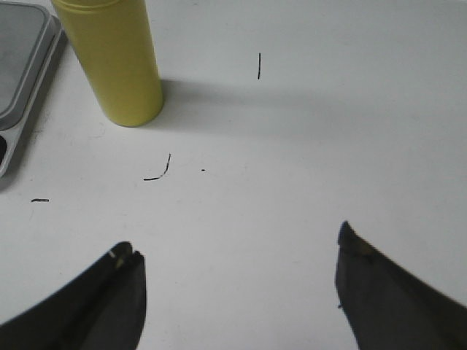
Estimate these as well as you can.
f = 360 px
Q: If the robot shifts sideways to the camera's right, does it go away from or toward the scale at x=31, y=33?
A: away from
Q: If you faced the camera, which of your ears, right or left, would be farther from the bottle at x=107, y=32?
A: left
